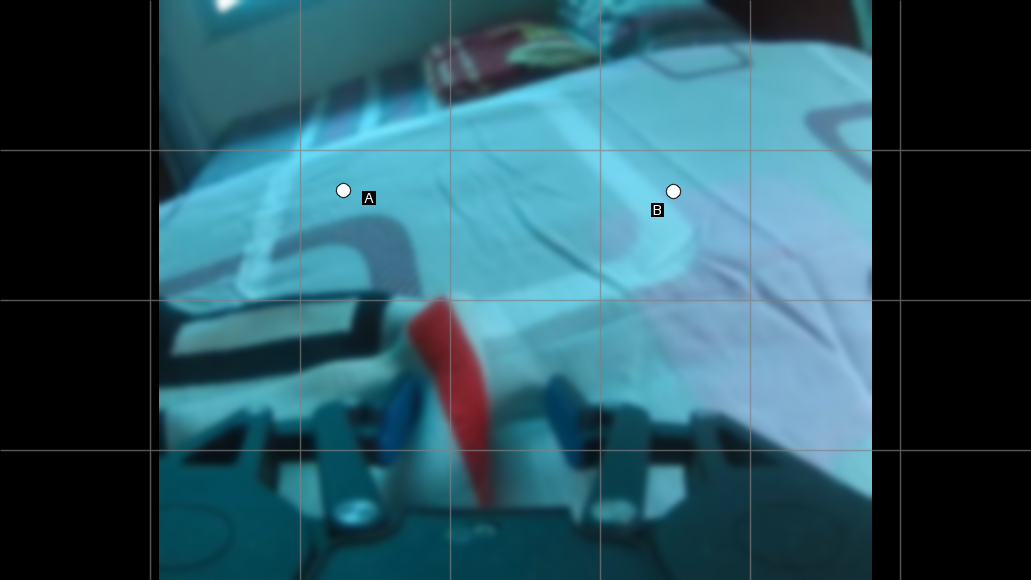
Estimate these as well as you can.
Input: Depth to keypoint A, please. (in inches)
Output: 11.2
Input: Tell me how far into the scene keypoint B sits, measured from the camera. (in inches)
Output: 9.4
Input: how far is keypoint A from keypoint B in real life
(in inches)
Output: 8.6
